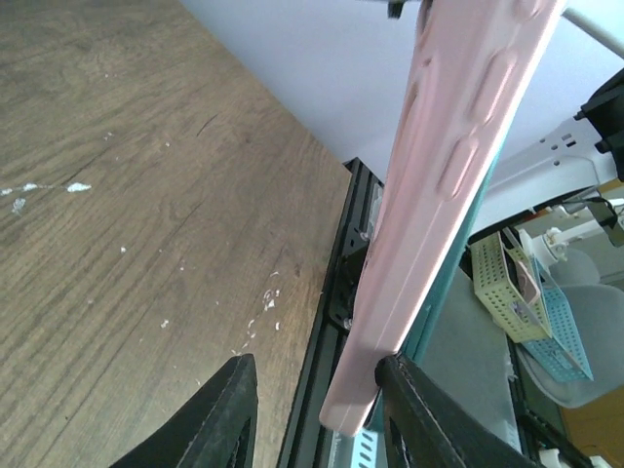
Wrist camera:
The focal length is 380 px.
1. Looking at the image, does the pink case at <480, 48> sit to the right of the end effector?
yes
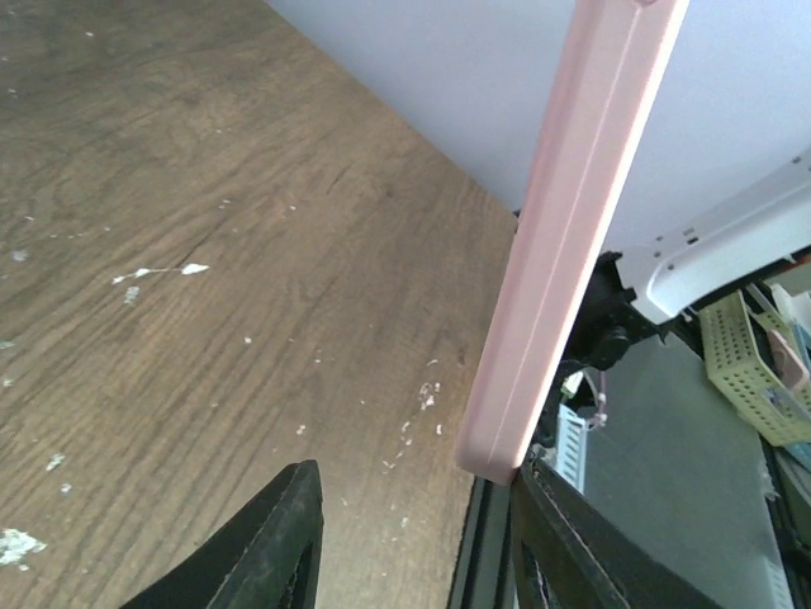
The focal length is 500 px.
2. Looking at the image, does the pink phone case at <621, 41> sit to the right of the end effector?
yes
